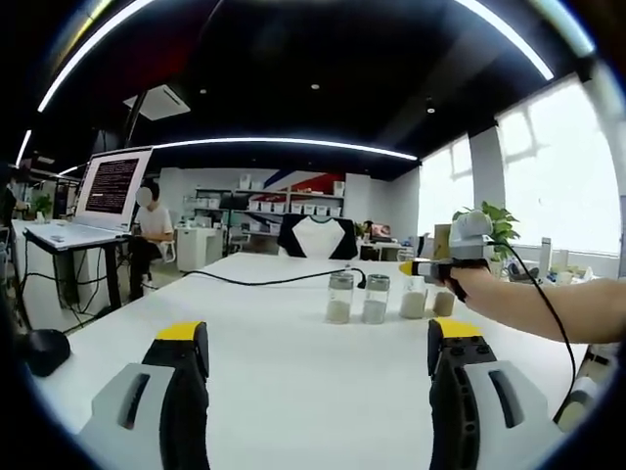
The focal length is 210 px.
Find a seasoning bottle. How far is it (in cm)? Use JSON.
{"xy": [342, 281], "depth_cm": 35.1}
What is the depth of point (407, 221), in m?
4.429
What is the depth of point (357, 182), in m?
5.280
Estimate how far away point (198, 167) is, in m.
4.835
